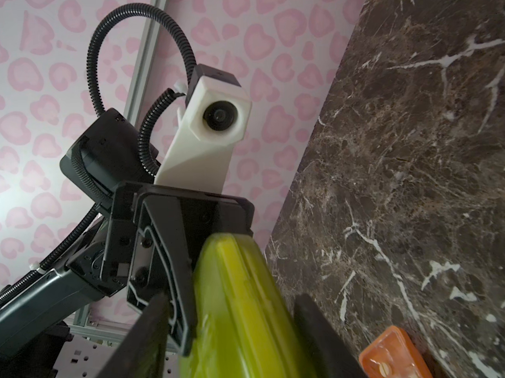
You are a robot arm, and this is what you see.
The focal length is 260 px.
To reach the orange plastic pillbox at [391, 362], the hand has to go right.
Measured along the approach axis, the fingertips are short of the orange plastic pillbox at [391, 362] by 0.086 meters.
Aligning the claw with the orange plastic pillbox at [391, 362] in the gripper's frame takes 0.159 meters to the right and 0.194 meters down.
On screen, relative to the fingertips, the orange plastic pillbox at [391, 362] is lower.
